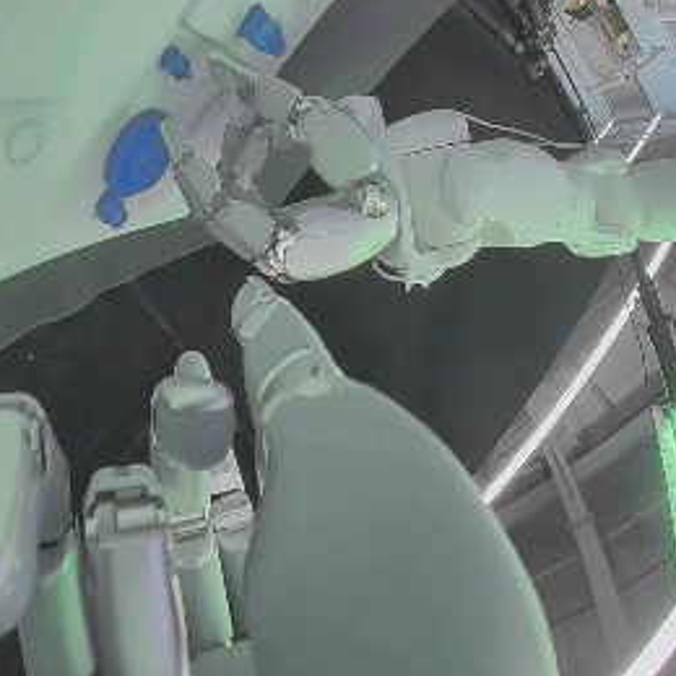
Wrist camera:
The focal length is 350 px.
<question>I want to know how far the surface at <362, 331> is from the camera.
Options: 59.3 cm | 33.6 cm | 104.7 cm</question>
<answer>104.7 cm</answer>
<question>How far away does the surface at <375, 362> sit from the point where this was shot?
Options: 381.3 cm | 107.2 cm | 202.2 cm | 56.8 cm</question>
<answer>107.2 cm</answer>
<question>From the surface at <375, 362>, how far is the surface at <362, 331>?
Options: 2.0 cm | 9.0 cm | 4.2 cm | 0.9 cm</question>
<answer>9.0 cm</answer>
